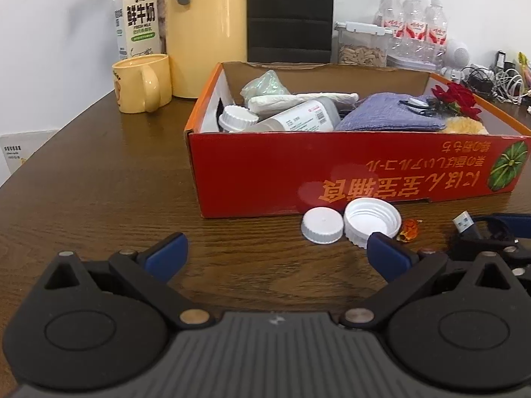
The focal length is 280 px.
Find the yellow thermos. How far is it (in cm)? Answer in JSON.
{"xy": [205, 11], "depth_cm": 36.9}
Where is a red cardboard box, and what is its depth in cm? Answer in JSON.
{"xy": [355, 174], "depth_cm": 19.2}
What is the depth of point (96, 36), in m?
0.589
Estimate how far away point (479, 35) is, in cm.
59.8
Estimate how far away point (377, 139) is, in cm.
17.7
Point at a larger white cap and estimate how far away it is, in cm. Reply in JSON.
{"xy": [371, 222], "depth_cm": 18.4}
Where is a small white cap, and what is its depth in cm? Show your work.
Location: (322, 225)
Edge pixels: (301, 225), (343, 225)
Size in pixels = 343 - 301 = 42 px
Physical size ≈ 2.9 cm
Distance from the camera = focal length · physical size / size in pixels = 280 · 2.9 / 42 = 19.3 cm
